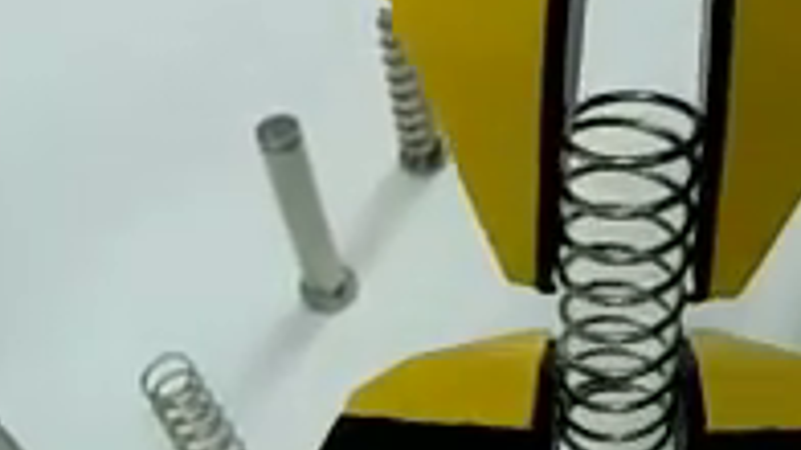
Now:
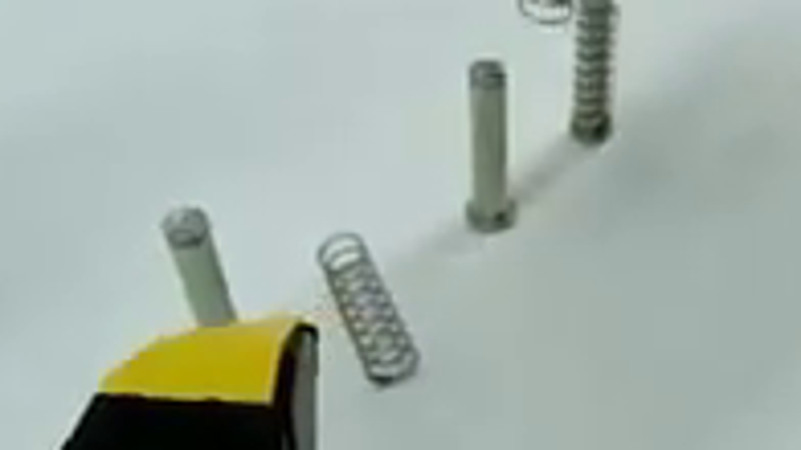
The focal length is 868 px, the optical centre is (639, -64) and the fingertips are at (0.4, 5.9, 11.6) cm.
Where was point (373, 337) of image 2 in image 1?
out of view
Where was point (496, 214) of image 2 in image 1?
[335, 287]
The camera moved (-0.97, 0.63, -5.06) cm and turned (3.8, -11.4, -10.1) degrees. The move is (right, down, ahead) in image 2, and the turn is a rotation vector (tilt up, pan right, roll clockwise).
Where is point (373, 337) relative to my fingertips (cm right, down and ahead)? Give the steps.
Match in image 1: out of view, so can't triangulate
Depth by eye ≈ 21.5 cm
Right of the camera ≈ -7.4 cm
Down from the camera ≈ 11.1 cm
Offset = (right, down, depth) - fingertips = (-7.4, 11.1, 21.5) - (0.4, 5.9, 11.6) = (-7.8, 5.2, 9.9) cm
Between the fingers? no
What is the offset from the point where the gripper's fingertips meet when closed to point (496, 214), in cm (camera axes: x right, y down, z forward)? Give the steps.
Match in image 1: (335, 287)
Lens distortion: too large to triangulate
Depth by eye ≈ 26.9 cm
Right of the camera ≈ -4.6 cm
Down from the camera ≈ 9.0 cm
Offset = (right, down, depth) - fingertips = (-4.6, 9.0, 26.9) - (0.4, 5.9, 11.6) = (-5.0, 3.1, 15.3) cm
Between the fingers? no
